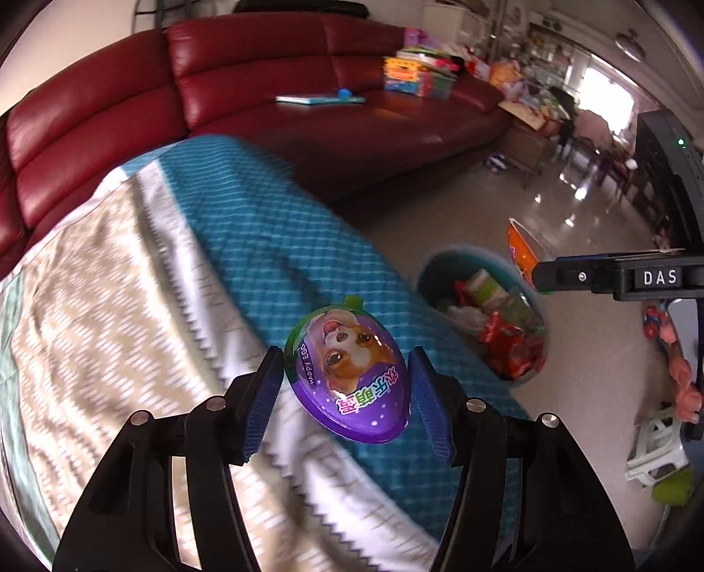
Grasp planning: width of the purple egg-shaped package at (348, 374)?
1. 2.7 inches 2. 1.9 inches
2. 1.9 inches
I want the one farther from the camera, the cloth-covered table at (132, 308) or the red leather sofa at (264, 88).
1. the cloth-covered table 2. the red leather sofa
2. the red leather sofa
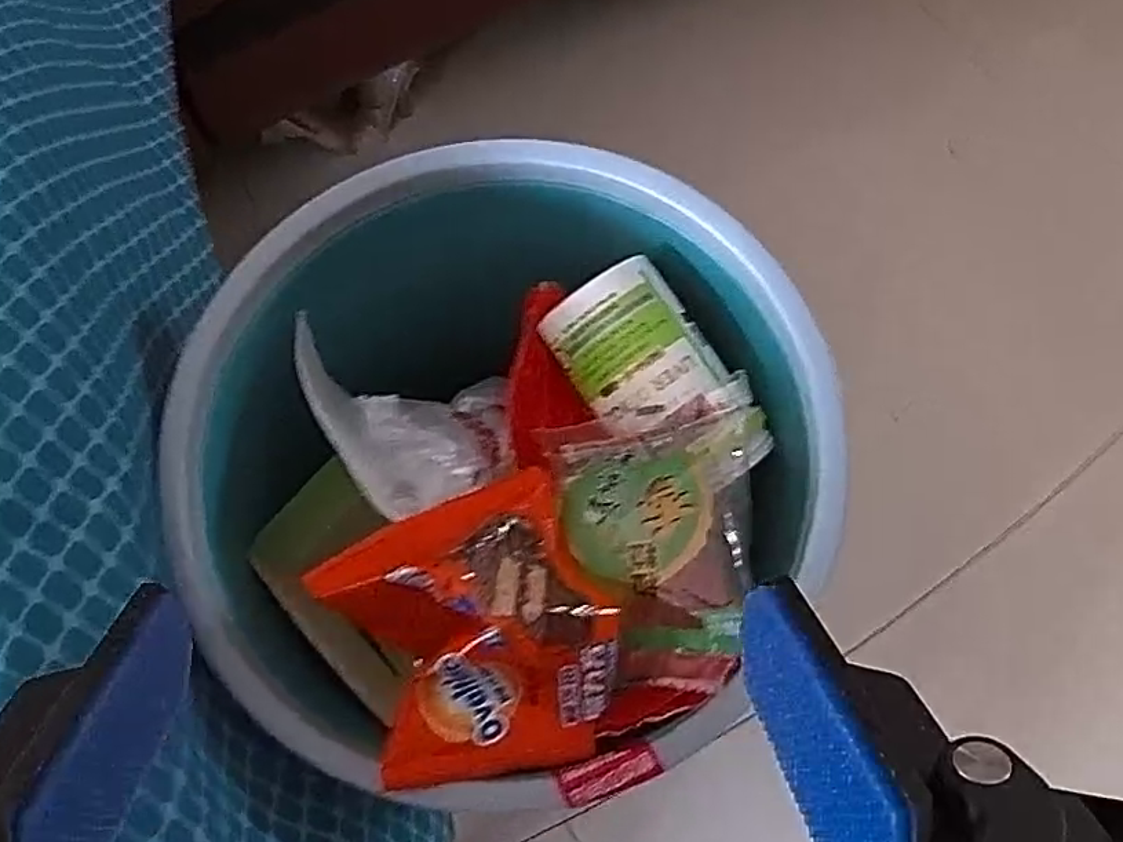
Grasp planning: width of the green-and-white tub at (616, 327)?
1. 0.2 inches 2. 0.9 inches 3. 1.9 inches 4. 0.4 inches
3. 1.9 inches
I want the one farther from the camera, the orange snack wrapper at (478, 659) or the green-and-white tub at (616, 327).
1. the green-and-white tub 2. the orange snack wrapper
1. the green-and-white tub
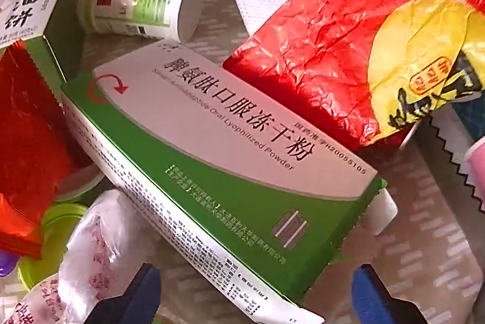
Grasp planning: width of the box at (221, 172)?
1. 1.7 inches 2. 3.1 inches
2. 3.1 inches
